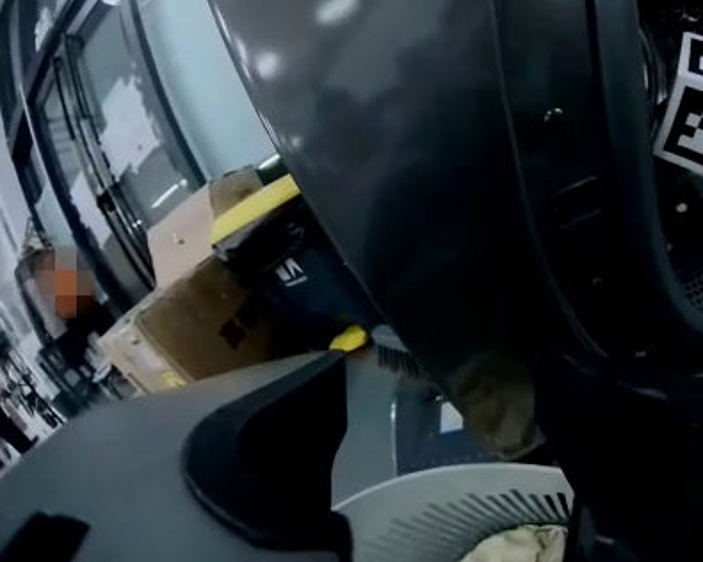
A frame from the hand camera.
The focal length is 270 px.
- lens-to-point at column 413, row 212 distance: 9 cm
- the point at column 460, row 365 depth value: 11 cm
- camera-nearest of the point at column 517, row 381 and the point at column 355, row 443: the point at column 517, row 381
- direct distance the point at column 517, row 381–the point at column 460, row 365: 4 cm
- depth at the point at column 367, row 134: 7 cm
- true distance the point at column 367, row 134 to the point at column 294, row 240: 63 cm
